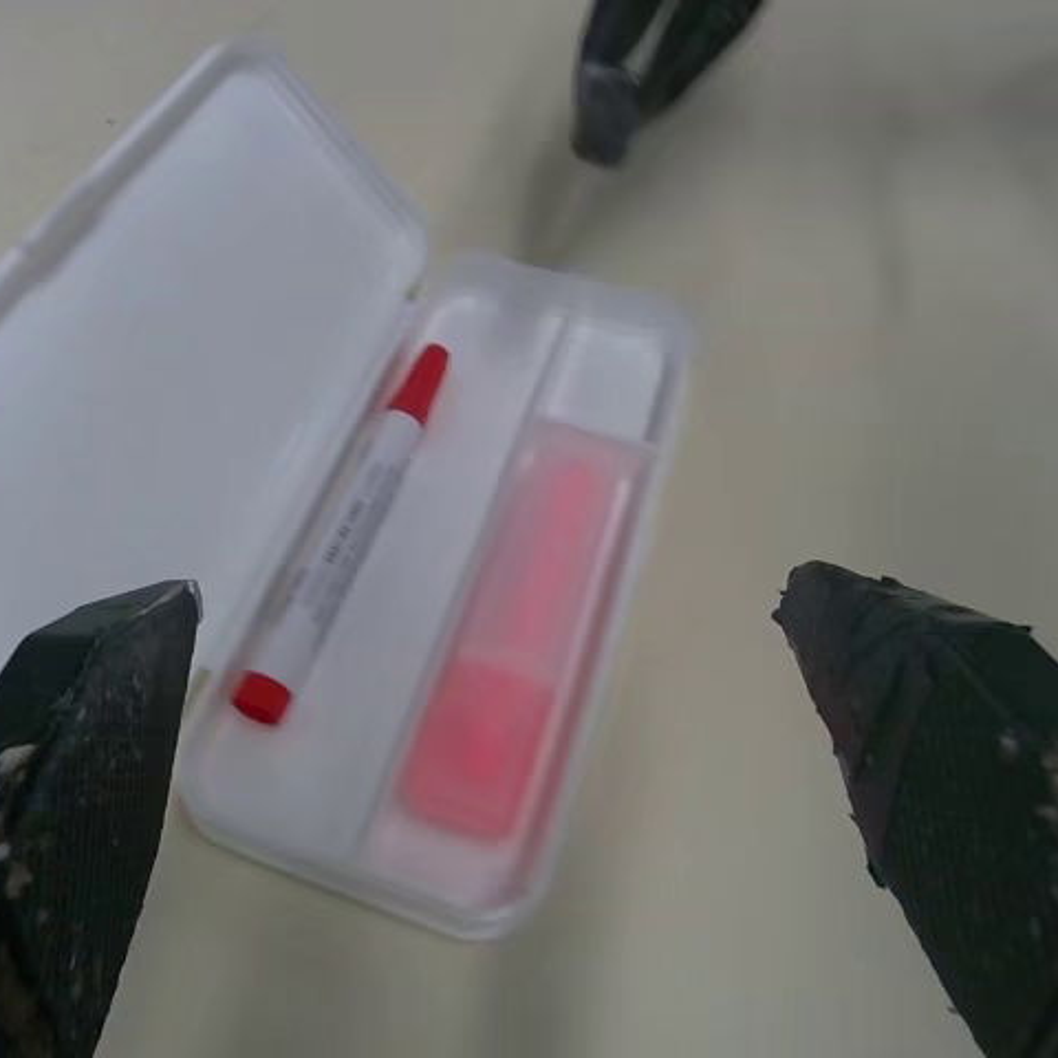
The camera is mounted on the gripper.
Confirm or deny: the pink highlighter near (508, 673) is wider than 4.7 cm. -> no
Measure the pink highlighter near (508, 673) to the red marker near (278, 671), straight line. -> about 5.4 cm
